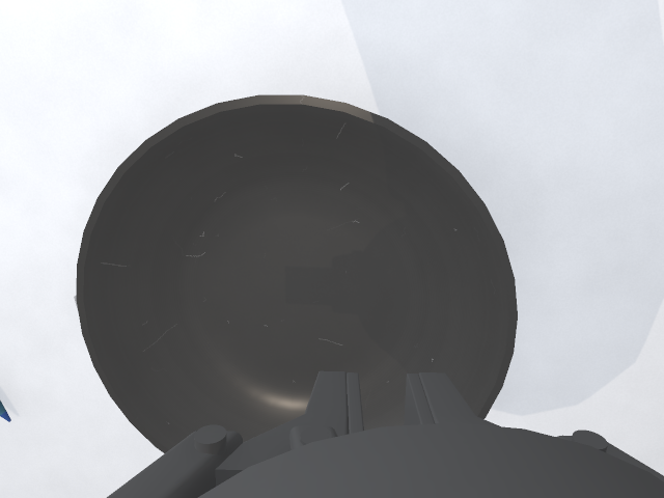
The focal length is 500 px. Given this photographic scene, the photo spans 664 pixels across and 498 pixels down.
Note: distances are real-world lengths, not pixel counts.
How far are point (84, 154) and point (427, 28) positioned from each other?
150 mm

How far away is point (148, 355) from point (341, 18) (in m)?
0.161

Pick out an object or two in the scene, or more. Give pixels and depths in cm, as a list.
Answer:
- bowl (288,270): 21.7 cm

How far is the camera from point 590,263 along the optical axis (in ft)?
0.681

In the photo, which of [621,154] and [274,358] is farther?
[274,358]

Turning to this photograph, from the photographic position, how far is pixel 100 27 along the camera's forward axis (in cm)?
19.9

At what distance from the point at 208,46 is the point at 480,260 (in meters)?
0.133

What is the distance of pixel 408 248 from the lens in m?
0.207

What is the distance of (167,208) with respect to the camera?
0.667 feet

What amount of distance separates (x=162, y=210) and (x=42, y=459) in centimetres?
16.7

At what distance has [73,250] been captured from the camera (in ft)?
0.752

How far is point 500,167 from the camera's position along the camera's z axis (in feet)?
0.655

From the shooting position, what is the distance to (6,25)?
20.2 centimetres

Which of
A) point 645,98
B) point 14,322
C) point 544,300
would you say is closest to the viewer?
point 645,98

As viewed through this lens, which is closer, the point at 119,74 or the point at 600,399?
the point at 119,74

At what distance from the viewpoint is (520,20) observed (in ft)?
0.601

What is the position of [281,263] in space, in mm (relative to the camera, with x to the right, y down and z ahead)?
(-22, 6, 217)

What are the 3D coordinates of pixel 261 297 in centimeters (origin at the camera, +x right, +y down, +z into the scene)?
(-3.1, 2.1, 22.2)
